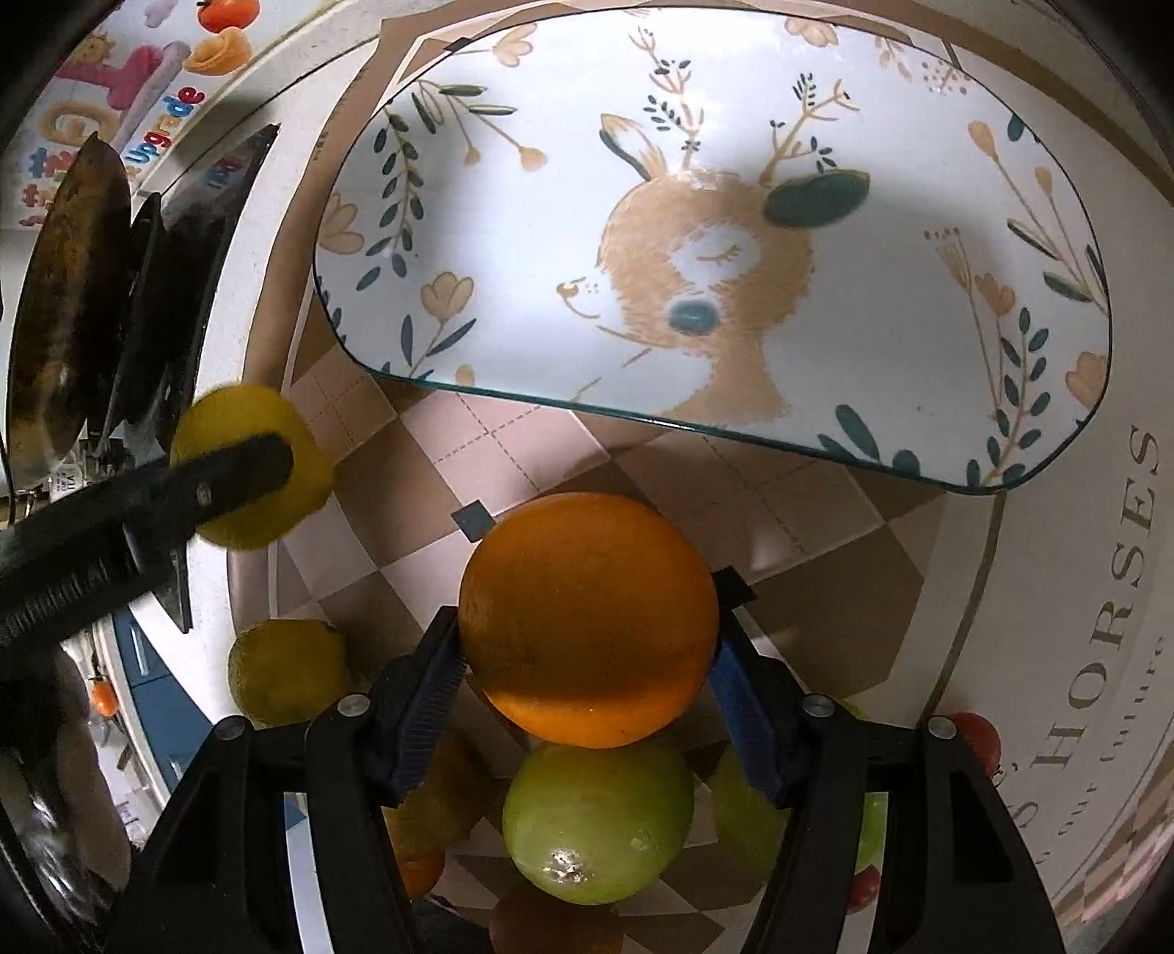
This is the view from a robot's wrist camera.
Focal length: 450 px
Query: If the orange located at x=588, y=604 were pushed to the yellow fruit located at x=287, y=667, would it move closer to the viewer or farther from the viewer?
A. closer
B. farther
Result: B.
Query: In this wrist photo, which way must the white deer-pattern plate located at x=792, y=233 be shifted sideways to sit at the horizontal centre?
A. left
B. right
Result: A.
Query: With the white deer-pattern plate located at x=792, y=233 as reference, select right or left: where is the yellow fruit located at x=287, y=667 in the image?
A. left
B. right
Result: A.
